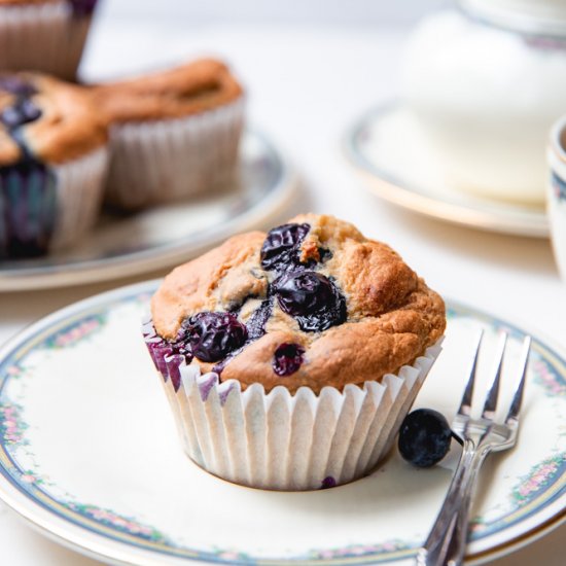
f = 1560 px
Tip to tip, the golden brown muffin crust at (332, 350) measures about 0.07 metres.
